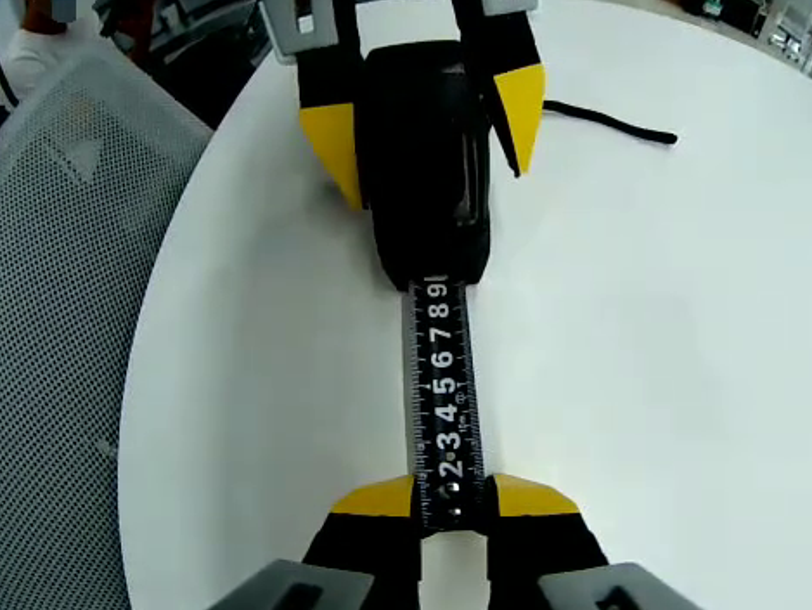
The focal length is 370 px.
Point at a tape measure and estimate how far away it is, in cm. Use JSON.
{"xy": [449, 472], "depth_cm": 11.4}
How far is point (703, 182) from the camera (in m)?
0.19
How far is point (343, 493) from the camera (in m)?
0.12
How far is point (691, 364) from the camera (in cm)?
14.1
